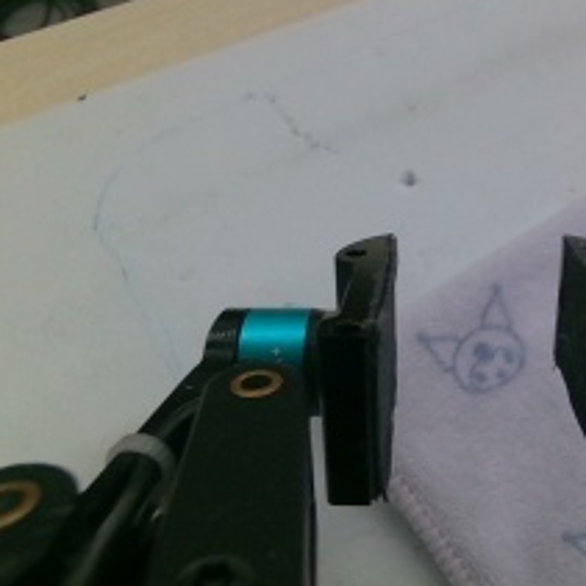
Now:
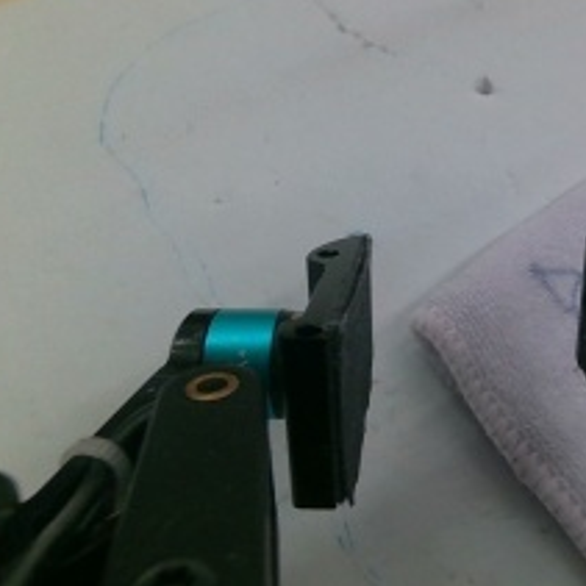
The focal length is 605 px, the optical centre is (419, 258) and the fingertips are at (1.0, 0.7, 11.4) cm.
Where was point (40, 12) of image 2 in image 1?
[55, 123]
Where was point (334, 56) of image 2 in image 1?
[286, 155]
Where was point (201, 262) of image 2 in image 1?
[165, 328]
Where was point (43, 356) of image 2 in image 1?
[39, 403]
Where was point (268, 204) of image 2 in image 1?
[222, 280]
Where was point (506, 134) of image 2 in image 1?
[423, 220]
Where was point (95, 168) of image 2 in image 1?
[89, 251]
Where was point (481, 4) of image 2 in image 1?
[414, 107]
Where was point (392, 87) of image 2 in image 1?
[332, 181]
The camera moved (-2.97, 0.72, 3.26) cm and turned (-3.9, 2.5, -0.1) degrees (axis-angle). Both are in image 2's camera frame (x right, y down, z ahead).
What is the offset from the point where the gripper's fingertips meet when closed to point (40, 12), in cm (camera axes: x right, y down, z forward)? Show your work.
Same point in image 1: (55, 123)
Lens distortion: small
Corrected for the turn = (55, 123) rotated by (3.9, -2.5, 0.1) degrees = (11, 74)
Shift in y = 74 - 12 = 62 px
Pixels from centre = 74 - 258 = -184 px
Depth = (focal length * move down - pixels from centre * move ahead) / shift = (605 * 0.72 - (-184) * 3.26) / 62 = (435.6 - (-599.84)) / 62 = 1035.44 / 62 = 16.7 cm
Right of the camera ≈ -10.6 cm
Down from the camera ≈ -6.9 cm
Offset = (right, down, depth) - fingertips = (-10.6, -6.9, 16.7) - (1.0, 0.7, 11.4) = (-11.6, -7.6, 5.3) cm
Is that point where the fingertips would close? no
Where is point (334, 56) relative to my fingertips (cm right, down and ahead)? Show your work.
Same point in image 1: (286, 155)
Lens distortion: small
Corrected for the turn = (286, 155) rotated by (3.9, -2.5, 0.1) degrees = (256, 110)
Shift in x = 256 - 334 = -78 px
Pixels from centre = 256 - 419 = -163 px
Depth = (focal length * move right - pixels from centre * move ahead) / shift = (605 * (-2.97) - (-163) * 3.26) / (-78) = (-1796.85 - (-531.38)) / (-78) = -1265.47 / (-78) = 16.2 cm
Right of the camera = (x - centre x) * depth / focal length = (334 - 419) * 16.2 / 605 = -2.3 cm
Down from the camera = (y - centre y) * depth / focal length = (56 - 258) * 16.2 / 605 = -5.4 cm
Offset = (right, down, depth) - fingertips = (-2.3, -5.4, 16.2) - (1.0, 0.7, 11.4) = (-3.3, -6.1, 4.8) cm
Is that point where the fingertips would close? no
